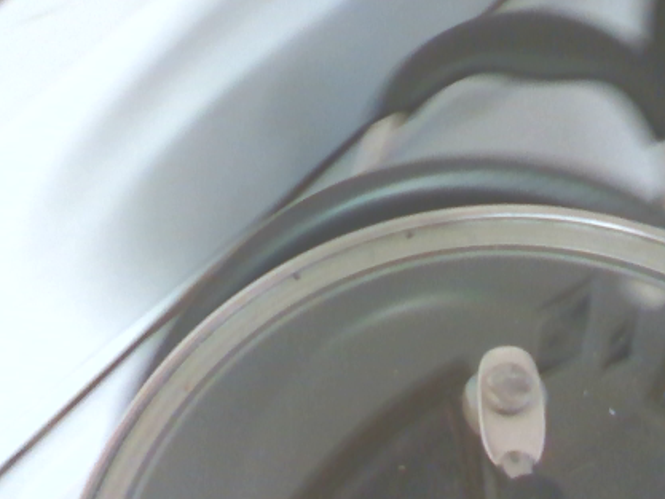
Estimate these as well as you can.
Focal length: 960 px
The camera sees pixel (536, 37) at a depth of 24 cm.
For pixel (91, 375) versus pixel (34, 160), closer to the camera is pixel (34, 160).
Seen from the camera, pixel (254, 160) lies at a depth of 31 cm.
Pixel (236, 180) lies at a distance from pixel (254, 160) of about 1 cm.
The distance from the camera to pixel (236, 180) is 31 cm.
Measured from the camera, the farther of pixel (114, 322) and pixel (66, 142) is pixel (114, 322).
